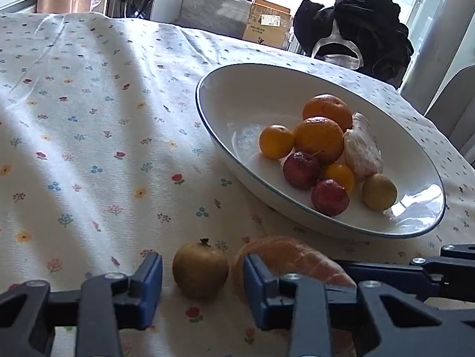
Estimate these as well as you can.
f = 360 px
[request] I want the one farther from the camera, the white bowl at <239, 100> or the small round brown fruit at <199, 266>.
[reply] white bowl
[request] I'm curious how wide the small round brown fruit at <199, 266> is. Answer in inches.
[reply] 1
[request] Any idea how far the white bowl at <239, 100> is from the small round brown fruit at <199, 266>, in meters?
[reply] 0.17
